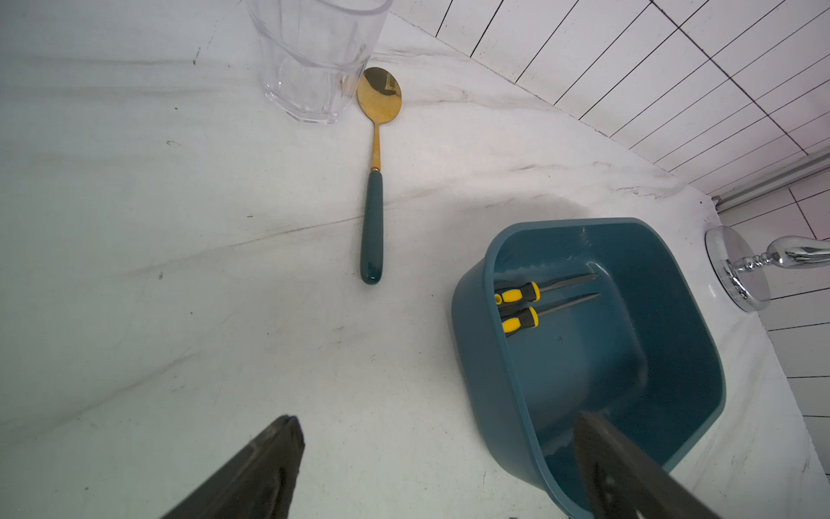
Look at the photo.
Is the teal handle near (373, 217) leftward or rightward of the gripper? left
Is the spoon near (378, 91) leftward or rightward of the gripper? left
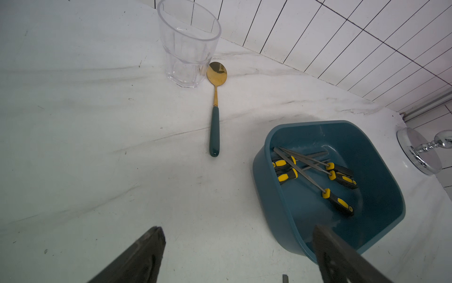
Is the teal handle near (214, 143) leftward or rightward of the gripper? left
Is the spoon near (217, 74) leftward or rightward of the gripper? left
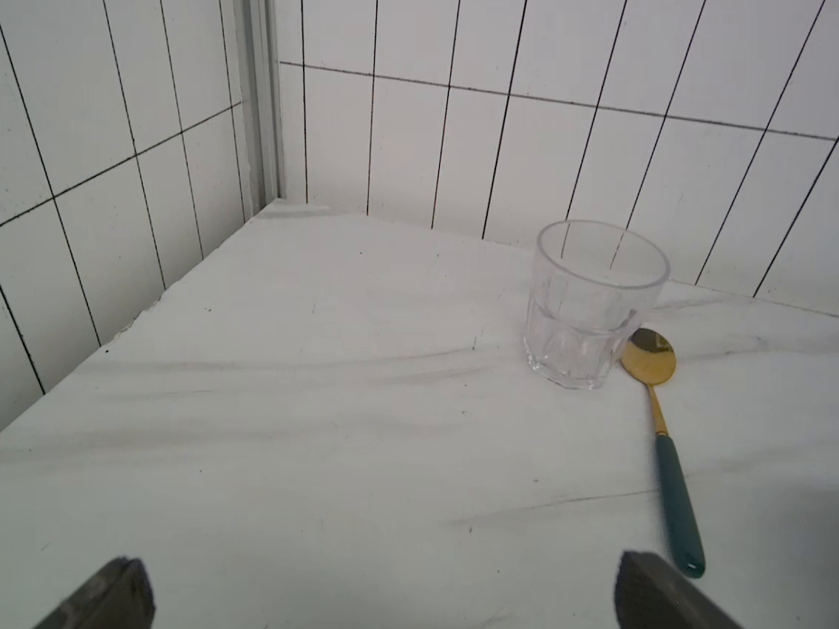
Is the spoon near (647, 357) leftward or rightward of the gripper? right
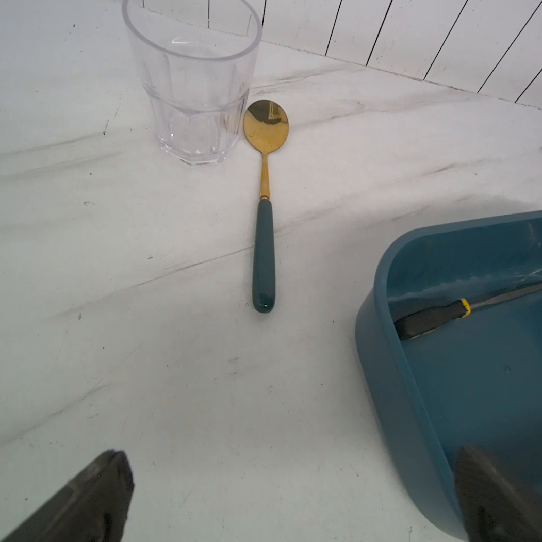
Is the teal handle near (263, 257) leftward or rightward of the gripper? left
